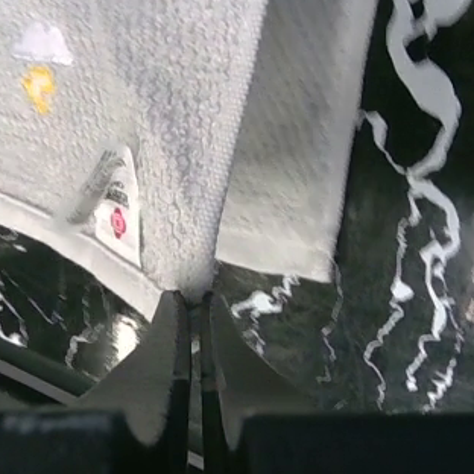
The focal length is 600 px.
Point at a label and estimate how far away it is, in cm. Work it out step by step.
Position in the image: (43, 43)
Edge pixels: (42, 63), (44, 23)
Size in the image = sqrt((44 - 42)**2 + (63 - 23)**2) = 40 px
Real size ~ 1.4 cm
Depth = focal length * real size / size in the image = 600 * 1.4 / 40 = 21.0 cm
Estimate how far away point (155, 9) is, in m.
0.183
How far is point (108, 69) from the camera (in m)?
0.200
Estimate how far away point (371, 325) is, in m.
0.221
